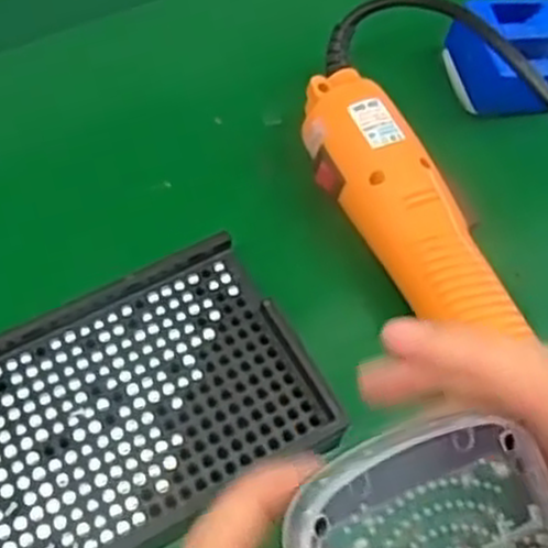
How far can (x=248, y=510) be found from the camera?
0.210m

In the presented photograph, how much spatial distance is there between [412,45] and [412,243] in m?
0.149

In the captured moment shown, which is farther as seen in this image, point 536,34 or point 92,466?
point 536,34

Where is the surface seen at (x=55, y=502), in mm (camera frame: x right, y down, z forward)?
(-75, 78, 298)

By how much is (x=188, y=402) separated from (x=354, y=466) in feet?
0.417

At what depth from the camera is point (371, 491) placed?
20.2 cm

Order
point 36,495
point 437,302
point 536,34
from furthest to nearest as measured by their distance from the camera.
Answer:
1. point 536,34
2. point 437,302
3. point 36,495

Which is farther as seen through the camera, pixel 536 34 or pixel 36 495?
pixel 536 34

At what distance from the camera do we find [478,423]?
21.4 cm

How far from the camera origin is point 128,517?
11.74 inches

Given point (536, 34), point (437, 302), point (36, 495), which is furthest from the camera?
point (536, 34)

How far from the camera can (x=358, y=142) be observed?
13.98 inches

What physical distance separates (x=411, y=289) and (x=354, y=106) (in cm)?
8.1

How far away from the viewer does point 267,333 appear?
33.6 centimetres

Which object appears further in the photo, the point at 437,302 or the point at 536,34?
the point at 536,34

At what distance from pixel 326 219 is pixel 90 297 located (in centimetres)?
11.2

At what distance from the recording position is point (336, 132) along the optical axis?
1.180ft

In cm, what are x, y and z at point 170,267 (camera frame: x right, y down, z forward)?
(-4.2, -0.3, 34.3)

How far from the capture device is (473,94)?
0.416m

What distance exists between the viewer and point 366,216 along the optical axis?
1.161 ft

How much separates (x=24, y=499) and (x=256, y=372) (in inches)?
3.70

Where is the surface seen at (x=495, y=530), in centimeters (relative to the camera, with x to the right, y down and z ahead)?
(5.2, 6.0, 21.6)

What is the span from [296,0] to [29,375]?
0.254 metres
